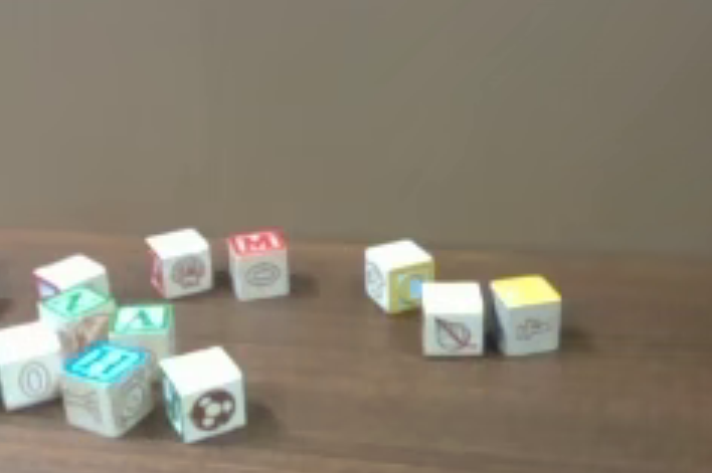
The cat cube at (110, 372) measures 41 millimeters across.
The actual distance between the pale cube at (22, 347) and the cat cube at (110, 372) is close to 52 millimeters.
